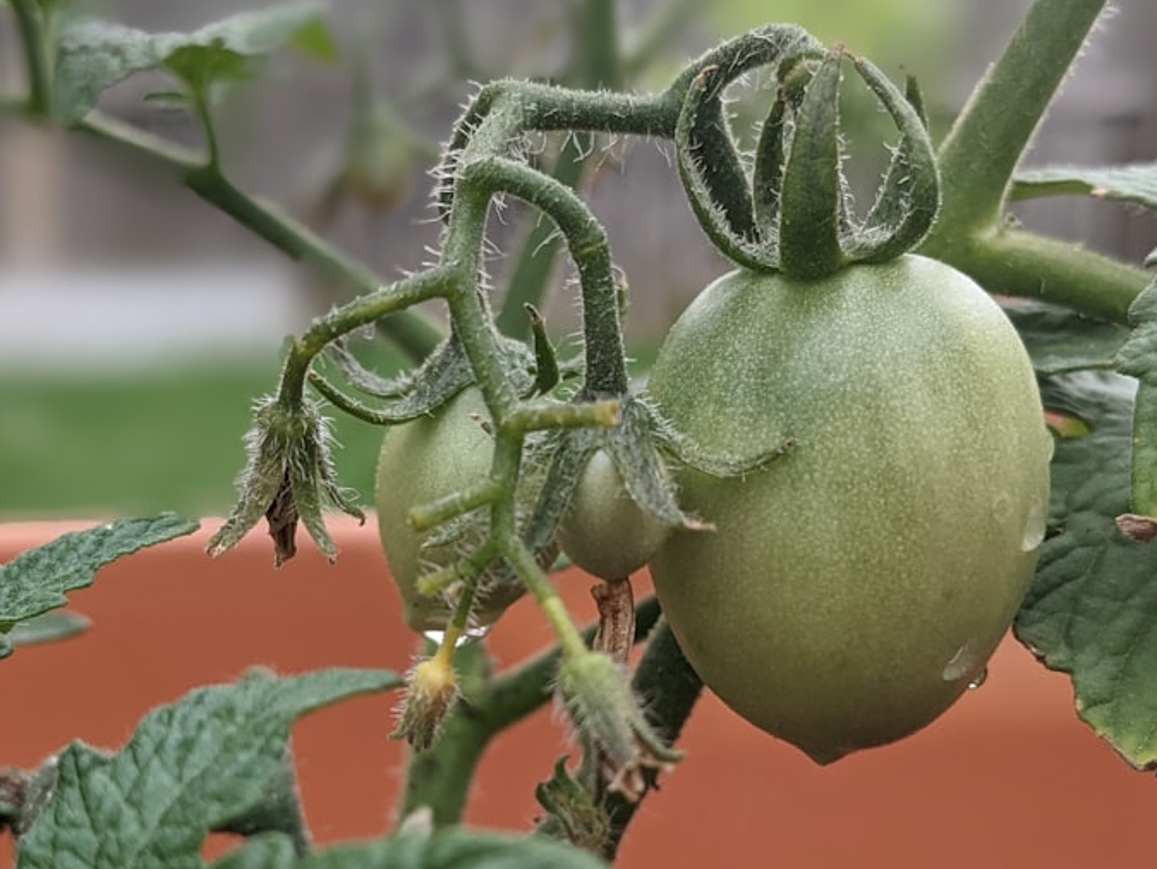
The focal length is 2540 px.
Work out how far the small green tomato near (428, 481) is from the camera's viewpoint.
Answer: ~281 mm.
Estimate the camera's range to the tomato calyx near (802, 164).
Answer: ~275 mm.
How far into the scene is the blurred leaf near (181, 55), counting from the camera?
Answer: ~348 mm.
